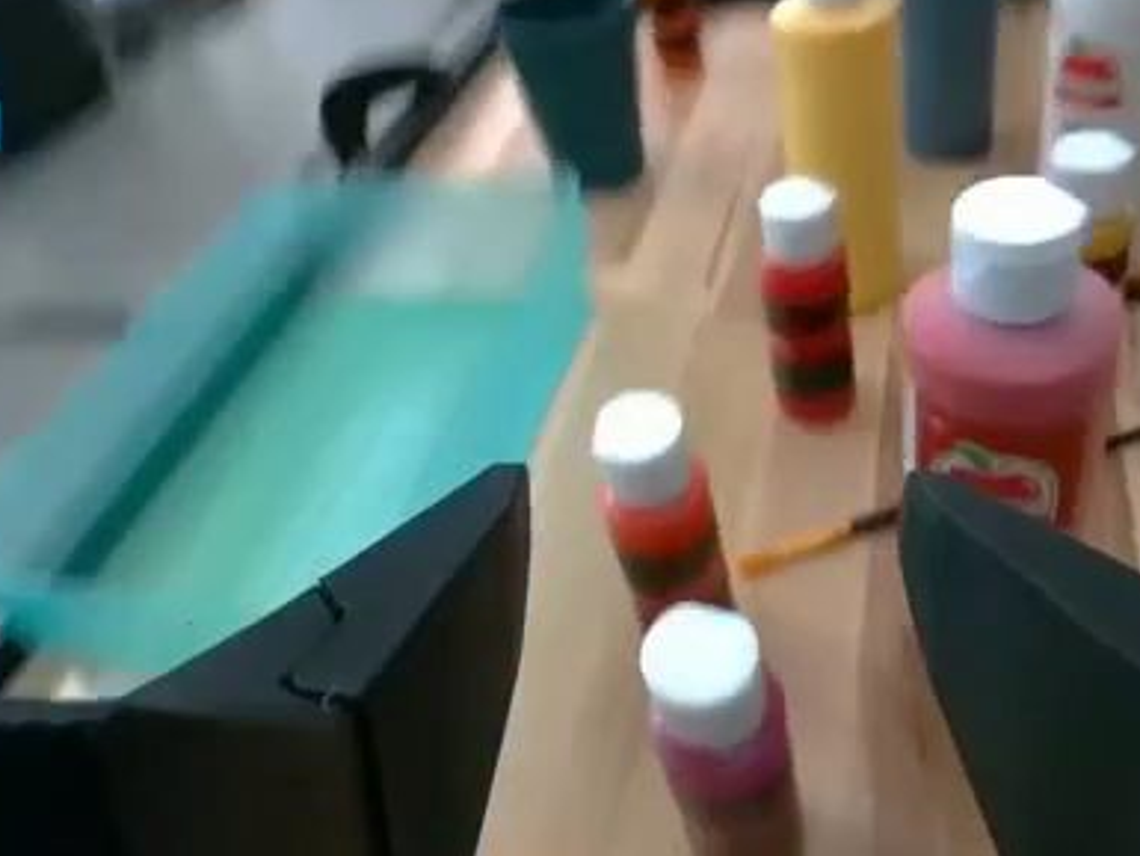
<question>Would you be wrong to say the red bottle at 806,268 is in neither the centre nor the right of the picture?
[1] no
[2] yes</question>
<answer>2</answer>
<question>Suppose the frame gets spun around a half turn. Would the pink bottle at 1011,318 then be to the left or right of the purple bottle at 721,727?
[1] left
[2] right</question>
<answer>1</answer>
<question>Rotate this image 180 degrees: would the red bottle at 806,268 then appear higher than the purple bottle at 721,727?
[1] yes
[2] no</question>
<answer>2</answer>
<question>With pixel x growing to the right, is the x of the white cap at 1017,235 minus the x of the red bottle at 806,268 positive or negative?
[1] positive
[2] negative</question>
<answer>1</answer>
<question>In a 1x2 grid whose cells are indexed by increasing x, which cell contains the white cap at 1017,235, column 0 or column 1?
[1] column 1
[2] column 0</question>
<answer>1</answer>
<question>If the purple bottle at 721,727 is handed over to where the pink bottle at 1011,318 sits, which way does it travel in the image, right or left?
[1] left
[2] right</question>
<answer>2</answer>
